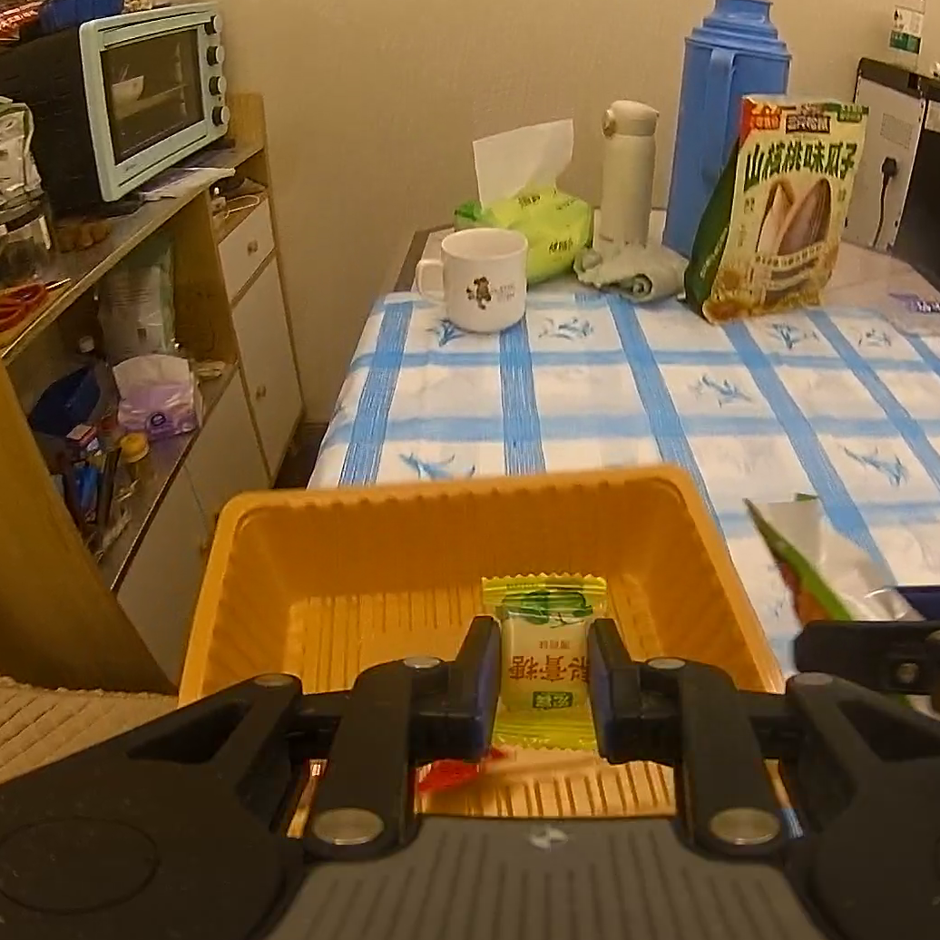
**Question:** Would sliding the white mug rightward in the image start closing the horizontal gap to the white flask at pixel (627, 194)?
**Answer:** yes

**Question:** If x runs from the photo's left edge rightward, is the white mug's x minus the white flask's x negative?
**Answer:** yes

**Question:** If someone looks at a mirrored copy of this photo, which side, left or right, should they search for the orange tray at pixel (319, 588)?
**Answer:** right

